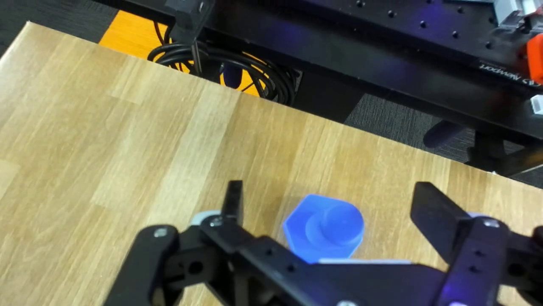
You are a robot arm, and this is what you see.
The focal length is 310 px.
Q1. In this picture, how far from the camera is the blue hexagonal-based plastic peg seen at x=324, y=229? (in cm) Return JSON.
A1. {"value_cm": 16.6}

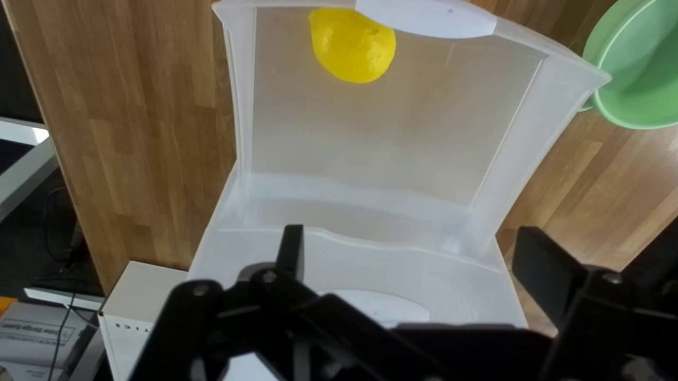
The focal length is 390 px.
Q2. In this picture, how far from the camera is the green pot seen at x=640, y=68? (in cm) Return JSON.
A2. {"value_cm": 44.8}

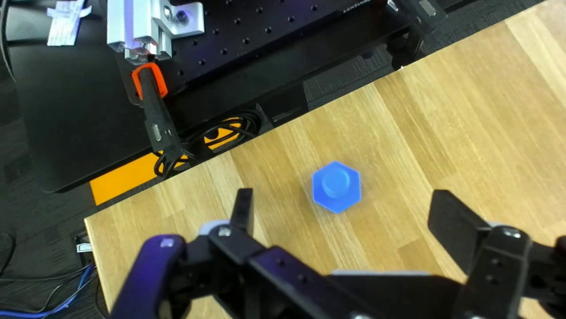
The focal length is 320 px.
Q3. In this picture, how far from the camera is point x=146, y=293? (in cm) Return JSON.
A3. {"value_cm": 8.5}

